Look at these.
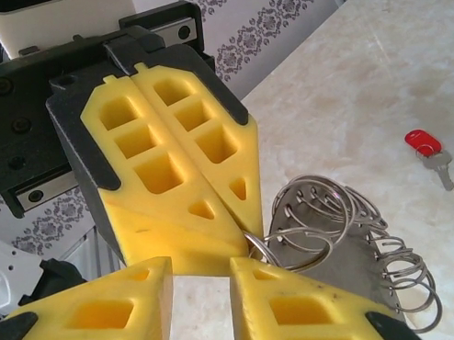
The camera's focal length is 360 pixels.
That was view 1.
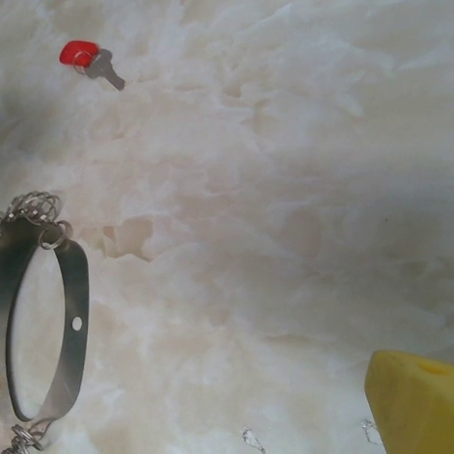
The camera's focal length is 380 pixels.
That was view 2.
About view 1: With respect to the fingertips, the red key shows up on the right side of the frame.
